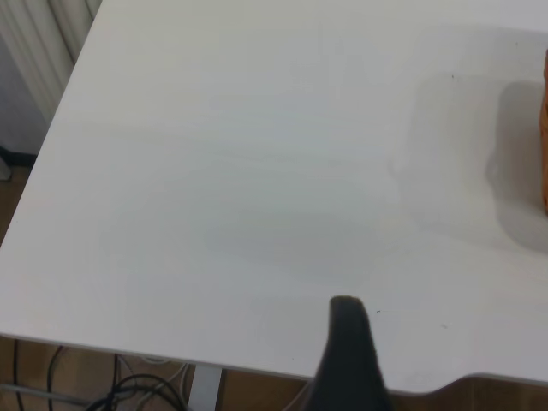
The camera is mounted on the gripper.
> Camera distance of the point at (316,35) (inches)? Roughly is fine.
25in
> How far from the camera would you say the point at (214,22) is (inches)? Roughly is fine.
25in
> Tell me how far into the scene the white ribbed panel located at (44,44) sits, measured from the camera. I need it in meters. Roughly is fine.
0.75m
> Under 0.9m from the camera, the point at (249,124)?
yes
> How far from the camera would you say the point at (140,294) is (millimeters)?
472mm
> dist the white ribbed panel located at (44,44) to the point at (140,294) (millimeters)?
468mm
